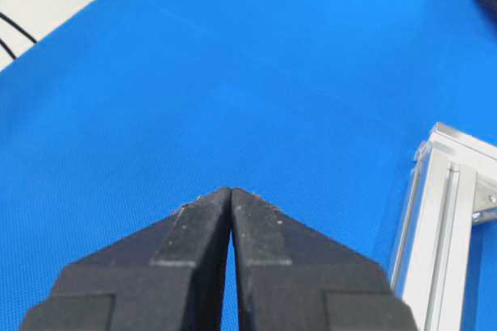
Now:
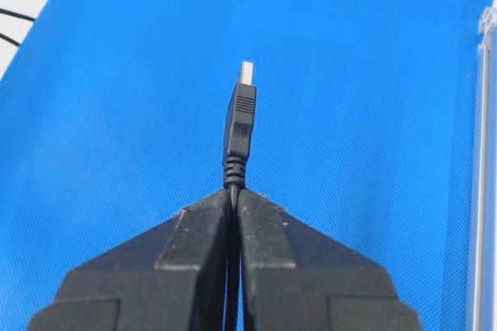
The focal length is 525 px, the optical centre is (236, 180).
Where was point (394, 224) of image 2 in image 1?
hidden
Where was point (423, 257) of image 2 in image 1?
out of view
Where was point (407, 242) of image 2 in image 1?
hidden
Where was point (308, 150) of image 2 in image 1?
hidden
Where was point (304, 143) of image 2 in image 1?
hidden
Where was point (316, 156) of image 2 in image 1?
hidden
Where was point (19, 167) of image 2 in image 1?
out of view
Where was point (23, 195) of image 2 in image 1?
out of view
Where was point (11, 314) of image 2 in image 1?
out of view
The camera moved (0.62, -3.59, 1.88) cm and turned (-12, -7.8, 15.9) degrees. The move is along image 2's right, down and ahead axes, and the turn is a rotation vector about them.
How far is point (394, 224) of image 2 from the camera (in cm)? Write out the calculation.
Match in image 1: hidden, so can't triangulate
Depth ≈ 23.6 cm
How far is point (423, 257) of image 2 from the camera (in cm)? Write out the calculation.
Match in image 1: out of view, so can't triangulate
Depth ≈ 22.9 cm
